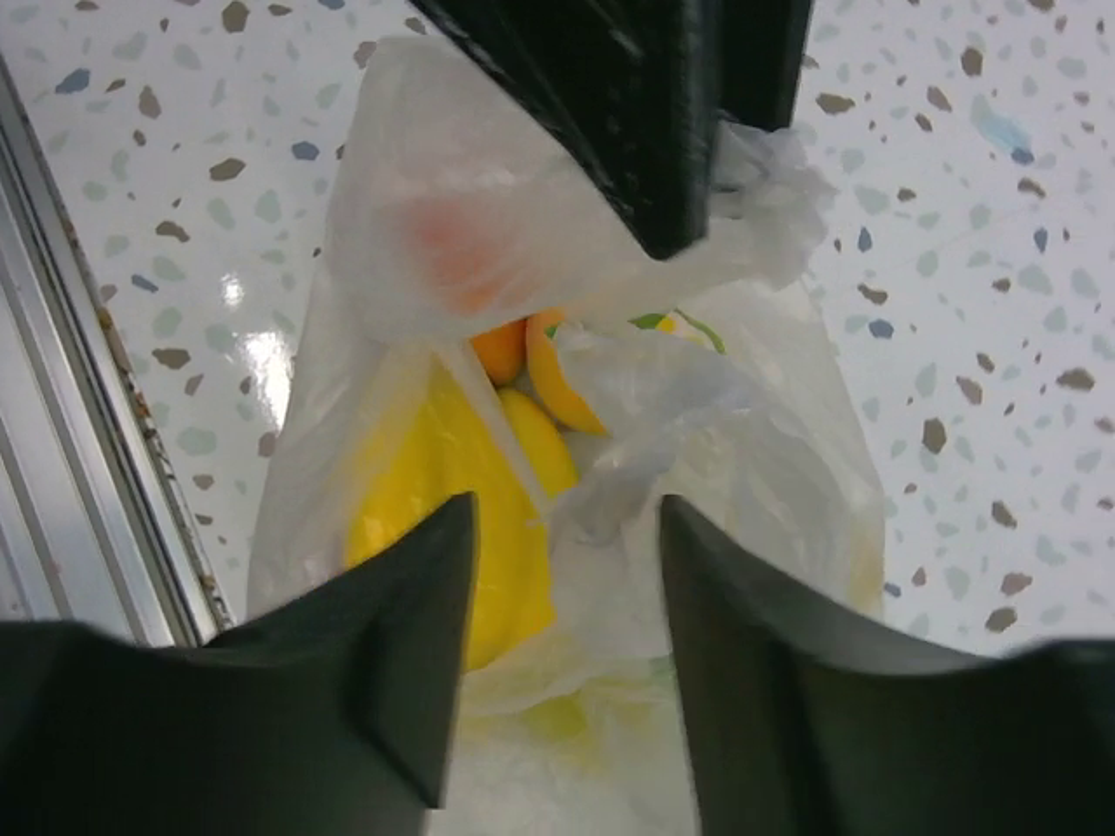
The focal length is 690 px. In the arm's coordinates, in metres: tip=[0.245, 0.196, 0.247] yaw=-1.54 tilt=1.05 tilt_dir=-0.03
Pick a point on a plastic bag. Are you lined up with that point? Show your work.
Plastic bag: at (586, 756)
Going straight down, the gripper lands at: (532, 530)
Error right in the image ≈ 0.033 m
Error up in the image ≈ -0.119 m
Image right, in the arm's axes = (cos(yaw), sin(yaw)) = (cos(-1.54), sin(-1.54)) = (0.031, -1.000)
Image up, in the arm's axes = (-sin(yaw), cos(yaw)) = (1.000, 0.031)
Move = error right × image right + error up × image up = 0.033 × (0.031, -1.000) + (-0.119) × (1.000, 0.031) = (-0.118, -0.037) m
New position = tip + move = (0.245, 0.196) + (-0.118, -0.037) = (0.127, 0.159) m
Length of the move = √((-0.118)² + (-0.037)²) = 0.124 m
Lined up (within 0.02 m)? 0.124 ≥ 0.02, so no
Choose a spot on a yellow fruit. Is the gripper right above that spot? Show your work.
Yellow fruit: at (551, 392)
Going straight down, the gripper lands at: (532, 530)
Error right in the image ≈ 0.009 m
Error up in the image ≈ 0.065 m
Image right, in the arm's axes = (cos(yaw), sin(yaw)) = (cos(-1.54), sin(-1.54)) = (0.031, -1.000)
Image up, in the arm's axes = (-sin(yaw), cos(yaw)) = (1.000, 0.031)
Move = error right × image right + error up × image up = 0.009 × (0.031, -1.000) + 0.065 × (1.000, 0.031) = (0.065, -0.007) m
New position = tip + move = (0.245, 0.196) + (0.065, -0.007) = (0.310, 0.189) m
Length of the move = √(0.065² + (-0.007)²) = 0.065 m
Lined up (within 0.02 m)? 0.065 ≥ 0.02, so no
